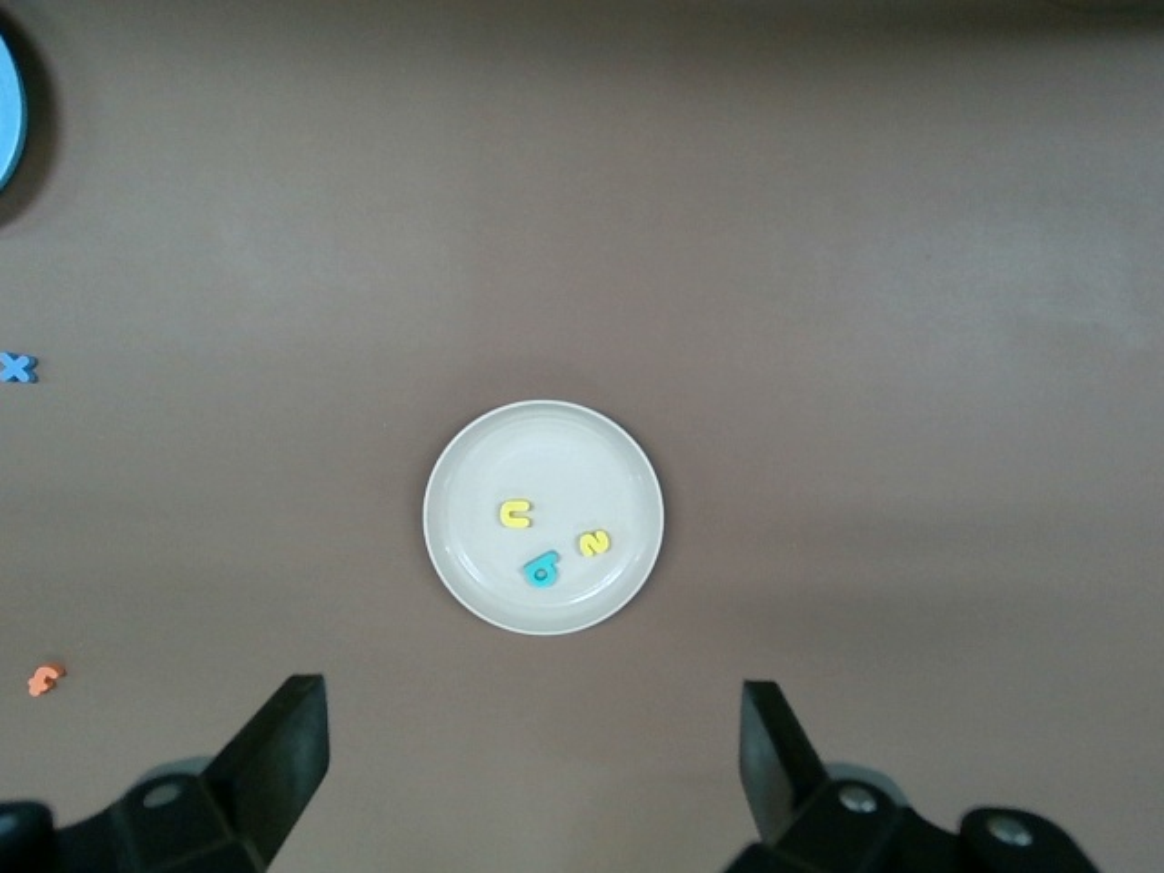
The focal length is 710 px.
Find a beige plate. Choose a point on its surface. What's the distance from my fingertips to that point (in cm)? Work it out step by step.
Where the fingertips would meet: pixel (540, 695), depth ≈ 16.4 cm
Beige plate: pixel (584, 457), depth ≈ 59.4 cm
Forward = object depth - fingertip depth = 59.4 - 16.4 = 43.0 cm
Right of the fingertips ≈ 0.9 cm
Down from the fingertips ≈ -4.5 cm
Total distance = sqrt(forward^2 + right^2 + down^2) = sqrt(43.0^2 + 0.9^2 + (-4.5)^2) = 43.2 cm
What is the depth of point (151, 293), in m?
0.583
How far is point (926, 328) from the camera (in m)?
0.583
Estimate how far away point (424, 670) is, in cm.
61.9
